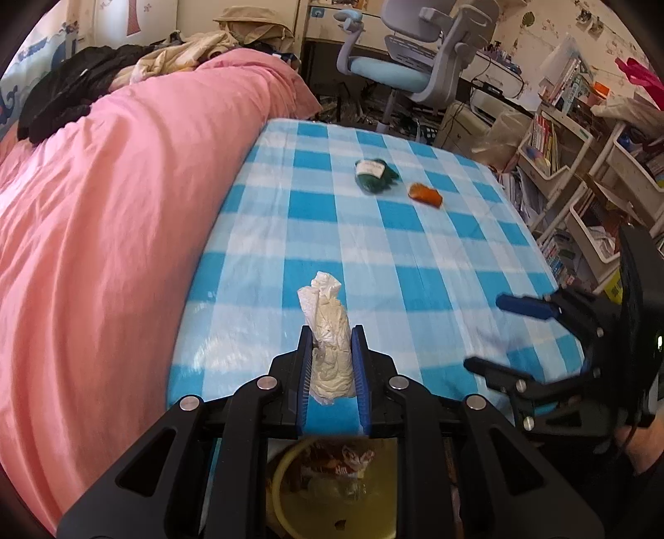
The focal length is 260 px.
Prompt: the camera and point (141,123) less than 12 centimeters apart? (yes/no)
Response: no

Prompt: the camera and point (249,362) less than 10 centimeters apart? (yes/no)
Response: no

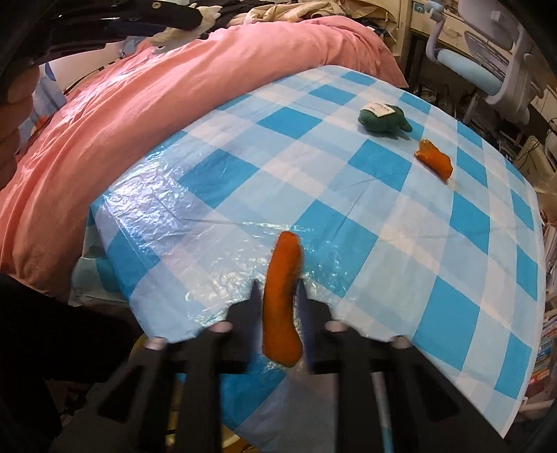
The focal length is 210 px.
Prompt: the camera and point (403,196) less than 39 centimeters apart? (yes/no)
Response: yes

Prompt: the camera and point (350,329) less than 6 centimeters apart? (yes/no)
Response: no

